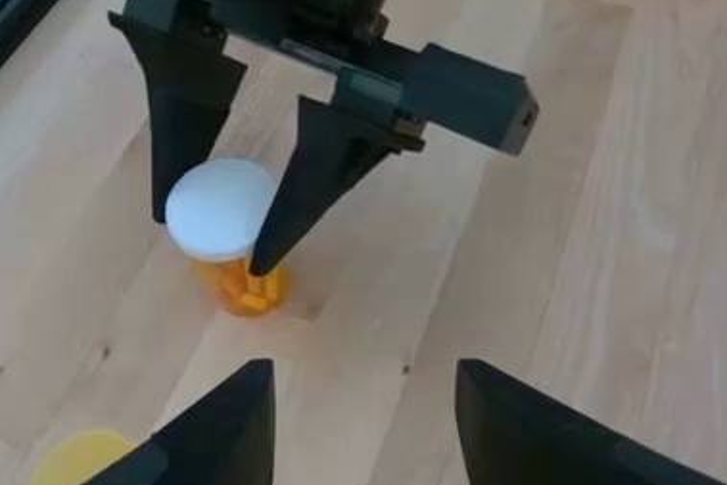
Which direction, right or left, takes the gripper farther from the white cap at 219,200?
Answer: right
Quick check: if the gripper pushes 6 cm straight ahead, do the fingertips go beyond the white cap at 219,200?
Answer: no
